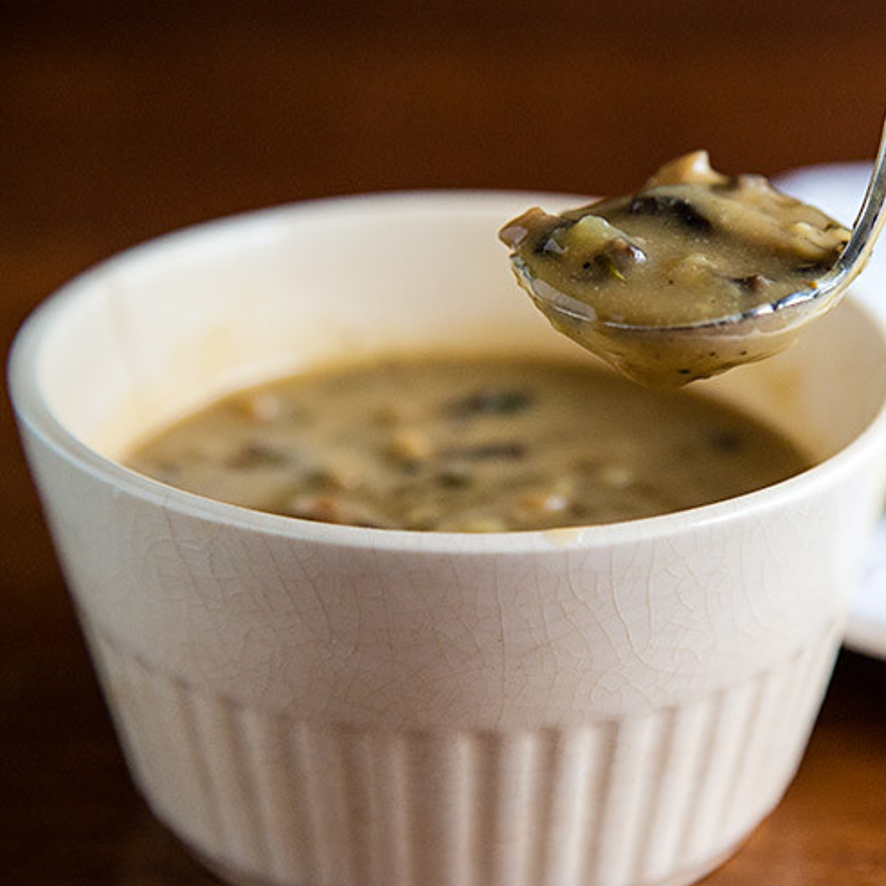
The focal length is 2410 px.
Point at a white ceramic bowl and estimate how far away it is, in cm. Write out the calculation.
Location: (436, 640)
Opposite edges: (18, 416), (804, 741)
Span in the image = √((804 − 18)² + (741 − 416)²) = 851 px
True span ≈ 10.7 cm
Distance = focal length × true span ÷ span in the image = 2410 × 10.7 ÷ 851 = 30.3 cm
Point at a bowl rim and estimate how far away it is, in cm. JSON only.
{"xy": [368, 535], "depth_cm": 28.0}
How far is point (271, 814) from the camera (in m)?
0.307
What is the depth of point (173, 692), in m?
0.306
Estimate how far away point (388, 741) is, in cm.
29.5
